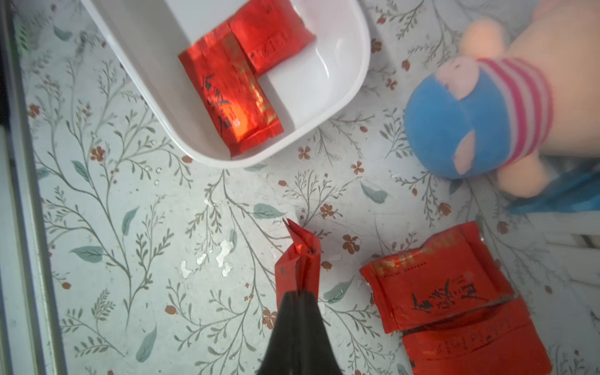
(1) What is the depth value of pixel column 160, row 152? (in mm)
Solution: 217 mm
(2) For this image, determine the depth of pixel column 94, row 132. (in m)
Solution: 0.223 m
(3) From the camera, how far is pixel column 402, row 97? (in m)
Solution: 0.218 m
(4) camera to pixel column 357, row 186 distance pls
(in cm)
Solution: 20.5 cm
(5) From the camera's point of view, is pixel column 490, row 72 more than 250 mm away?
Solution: no
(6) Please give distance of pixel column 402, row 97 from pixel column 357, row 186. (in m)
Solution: 0.101 m
